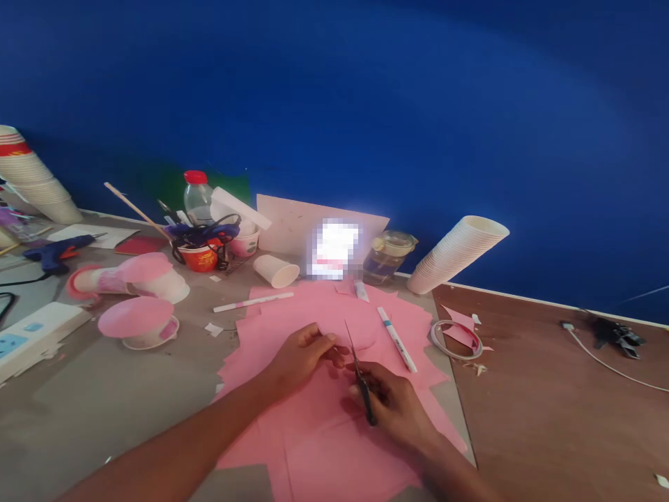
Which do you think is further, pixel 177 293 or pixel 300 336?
pixel 177 293

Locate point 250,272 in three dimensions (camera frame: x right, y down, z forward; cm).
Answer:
(-18.0, 6.0, 46.3)

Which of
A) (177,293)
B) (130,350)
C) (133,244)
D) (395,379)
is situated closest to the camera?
(395,379)

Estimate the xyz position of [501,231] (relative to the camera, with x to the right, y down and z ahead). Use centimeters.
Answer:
(24.9, -3.9, 34.6)

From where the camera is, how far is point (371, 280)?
496mm

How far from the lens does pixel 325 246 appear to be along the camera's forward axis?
1.463 ft

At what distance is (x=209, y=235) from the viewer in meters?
0.36

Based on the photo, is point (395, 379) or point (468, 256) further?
point (468, 256)

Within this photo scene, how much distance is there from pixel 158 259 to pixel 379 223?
1.220 feet

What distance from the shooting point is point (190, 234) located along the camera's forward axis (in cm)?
35.5

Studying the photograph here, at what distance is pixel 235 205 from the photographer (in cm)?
39.9

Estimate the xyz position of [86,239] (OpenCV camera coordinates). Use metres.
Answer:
(-0.532, -0.034, 0.448)

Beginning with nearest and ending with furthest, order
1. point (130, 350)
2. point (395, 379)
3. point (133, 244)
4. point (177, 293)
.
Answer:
1. point (395, 379)
2. point (130, 350)
3. point (177, 293)
4. point (133, 244)

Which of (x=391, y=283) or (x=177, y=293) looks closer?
(x=177, y=293)

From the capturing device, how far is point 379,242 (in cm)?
40.4

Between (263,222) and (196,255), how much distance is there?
150 mm

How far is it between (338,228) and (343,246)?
0.164 ft

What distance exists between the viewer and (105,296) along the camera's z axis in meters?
0.36

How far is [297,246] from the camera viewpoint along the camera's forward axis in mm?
504

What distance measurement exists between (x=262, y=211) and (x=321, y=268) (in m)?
0.20

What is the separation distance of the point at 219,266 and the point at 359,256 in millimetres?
288

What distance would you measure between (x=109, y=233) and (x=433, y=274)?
705 mm

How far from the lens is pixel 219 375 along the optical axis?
29.5 cm
